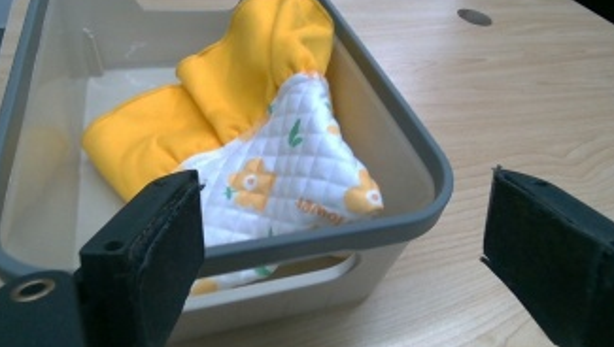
Prompt: What depth would a depth sensor at the camera report for the grey bin near (416, 219), in centimeters? Digits only.
Response: 16.9

Prompt: How far is the surface at (424, 187) away from the grey bin near (416, 219), in centimeters? Digits only.
Response: 4.3

Prompt: Distance of the surface at (197, 85) from the lens, in centimeters? Digits only.
Response: 26.6

